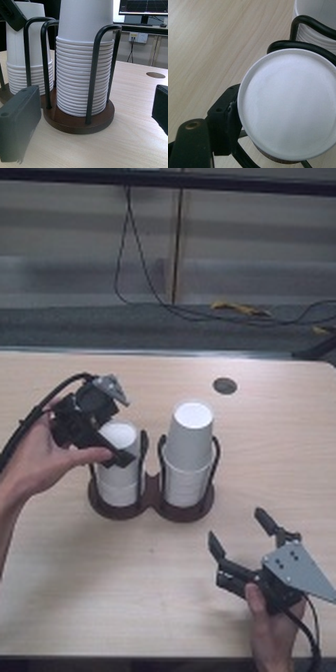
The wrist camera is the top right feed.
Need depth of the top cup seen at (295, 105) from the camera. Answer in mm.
It's 71 mm away.
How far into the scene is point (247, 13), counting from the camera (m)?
0.277 m.
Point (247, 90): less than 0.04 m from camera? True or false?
False
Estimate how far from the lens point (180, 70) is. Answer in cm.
Maybe 26.8 cm.
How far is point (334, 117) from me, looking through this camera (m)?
It's about 0.066 m away.
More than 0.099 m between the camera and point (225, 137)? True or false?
False
